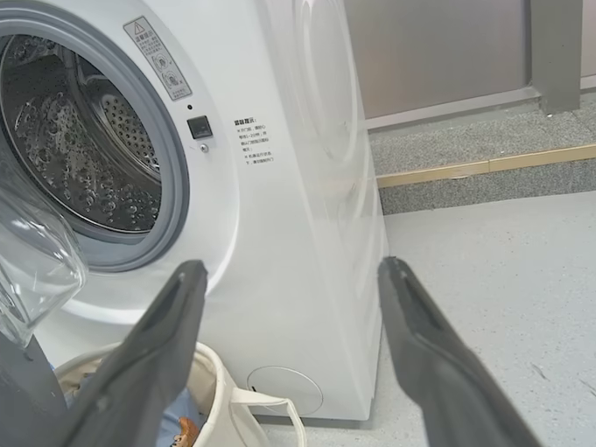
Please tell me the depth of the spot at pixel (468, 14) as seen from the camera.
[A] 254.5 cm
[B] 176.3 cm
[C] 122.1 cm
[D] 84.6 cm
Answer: [C] 122.1 cm
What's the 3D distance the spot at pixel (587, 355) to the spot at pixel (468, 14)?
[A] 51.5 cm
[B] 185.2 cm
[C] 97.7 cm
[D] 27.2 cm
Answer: [C] 97.7 cm
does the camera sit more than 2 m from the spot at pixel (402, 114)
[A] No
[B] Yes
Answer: [A] No
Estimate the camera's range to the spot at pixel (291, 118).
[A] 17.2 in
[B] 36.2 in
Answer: [A] 17.2 in
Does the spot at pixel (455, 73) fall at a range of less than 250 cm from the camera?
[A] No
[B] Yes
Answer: [B] Yes
